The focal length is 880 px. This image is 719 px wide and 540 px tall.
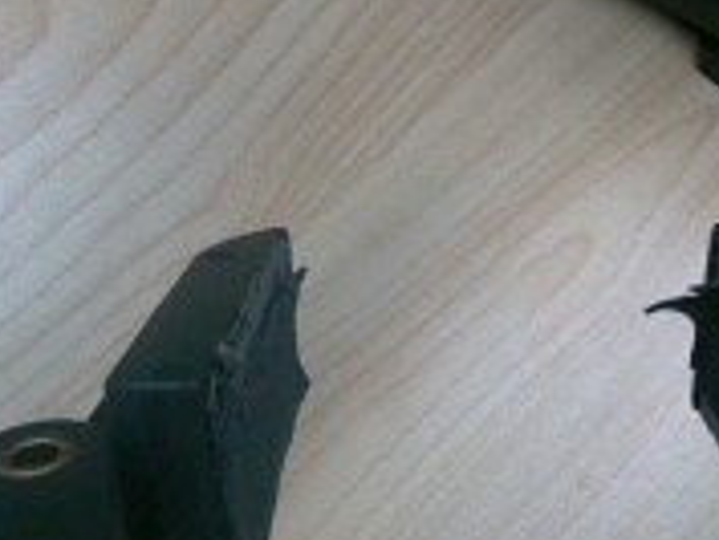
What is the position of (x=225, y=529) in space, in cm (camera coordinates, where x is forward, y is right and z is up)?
(8.1, -1.2, -2.4)

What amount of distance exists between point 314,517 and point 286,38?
0.363 ft

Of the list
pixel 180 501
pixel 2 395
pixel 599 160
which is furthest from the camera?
pixel 599 160

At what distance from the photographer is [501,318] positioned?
203 millimetres

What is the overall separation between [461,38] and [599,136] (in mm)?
41

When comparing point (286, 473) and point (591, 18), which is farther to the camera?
point (591, 18)

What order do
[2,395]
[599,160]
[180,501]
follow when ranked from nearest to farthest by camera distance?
1. [180,501]
2. [2,395]
3. [599,160]

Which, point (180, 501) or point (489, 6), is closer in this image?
point (180, 501)

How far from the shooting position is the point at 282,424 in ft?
0.333

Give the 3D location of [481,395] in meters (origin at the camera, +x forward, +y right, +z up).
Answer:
(0.199, 0.028, -0.029)

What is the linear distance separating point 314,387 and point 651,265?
0.086 metres

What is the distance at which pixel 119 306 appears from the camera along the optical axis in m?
0.197

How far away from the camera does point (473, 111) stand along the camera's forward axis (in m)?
0.212

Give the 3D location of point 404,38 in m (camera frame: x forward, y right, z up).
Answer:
(0.214, 0.011, 0.056)

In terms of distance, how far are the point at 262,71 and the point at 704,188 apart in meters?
0.111

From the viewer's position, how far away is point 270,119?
20.8cm

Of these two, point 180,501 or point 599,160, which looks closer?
point 180,501

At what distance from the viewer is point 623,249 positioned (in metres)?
0.209

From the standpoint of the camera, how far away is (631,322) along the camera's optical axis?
8.08 inches

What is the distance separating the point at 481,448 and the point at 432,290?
1.49 inches

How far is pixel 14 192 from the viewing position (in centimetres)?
20.0

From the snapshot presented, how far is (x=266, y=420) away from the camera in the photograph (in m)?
0.094

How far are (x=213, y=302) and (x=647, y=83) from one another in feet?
0.525
